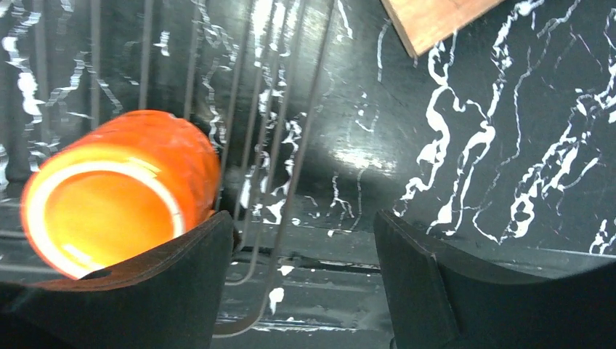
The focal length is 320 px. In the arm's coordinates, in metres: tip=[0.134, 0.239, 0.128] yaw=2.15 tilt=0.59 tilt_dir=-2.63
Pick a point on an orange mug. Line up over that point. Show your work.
Orange mug: at (120, 193)
Going straight down, the gripper lands at: (297, 162)
Error right in the image ≈ -0.089 m
Error up in the image ≈ 0.010 m (measured parallel to the ground, though from here the point appears below the landing spot)
Image right, in the arm's axes = (cos(yaw), sin(yaw)) = (cos(2.15), sin(2.15)) = (-0.547, 0.837)
Image up, in the arm's axes = (-sin(yaw), cos(yaw)) = (-0.837, -0.547)
Move = error right × image right + error up × image up = -0.089 × (-0.547, 0.837) + 0.010 × (-0.837, -0.547) = (0.040, -0.080) m
Target = tip + move = (0.134, 0.239) + (0.040, -0.080) = (0.174, 0.159) m
Distance to move = √(0.040² + (-0.080)²) = 0.089 m
Lined up before moving (within 0.02 m)? 0.089 ≥ 0.02, so no
